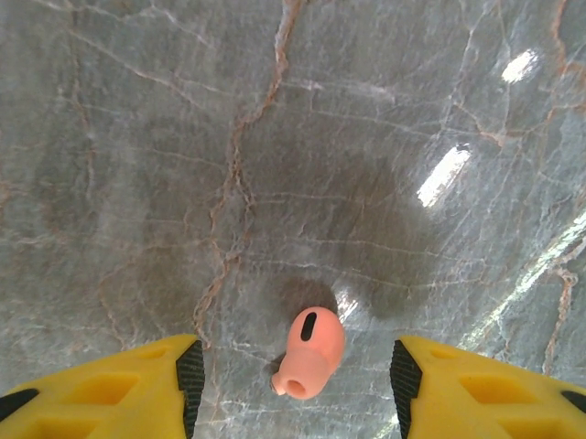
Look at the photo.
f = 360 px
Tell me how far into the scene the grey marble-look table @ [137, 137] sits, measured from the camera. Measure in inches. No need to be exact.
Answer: About 3 in.
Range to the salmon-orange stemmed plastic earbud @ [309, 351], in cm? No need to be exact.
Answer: Roughly 9 cm.
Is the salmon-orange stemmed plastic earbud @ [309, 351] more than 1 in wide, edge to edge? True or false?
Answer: False
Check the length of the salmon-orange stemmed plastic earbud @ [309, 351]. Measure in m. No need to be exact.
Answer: 0.03 m end to end.
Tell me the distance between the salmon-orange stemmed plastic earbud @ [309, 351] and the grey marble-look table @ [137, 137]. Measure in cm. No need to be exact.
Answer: approx 7 cm
